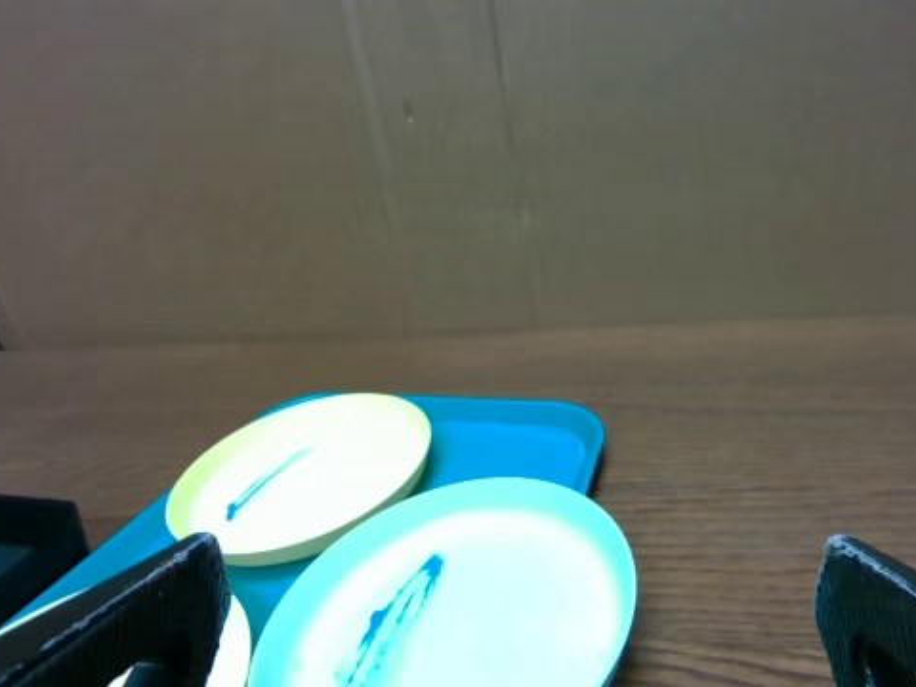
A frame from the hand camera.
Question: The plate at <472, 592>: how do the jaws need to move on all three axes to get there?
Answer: It needs 2.6 centimetres to the left, 18.6 centimetres down and 17.1 centimetres forward.

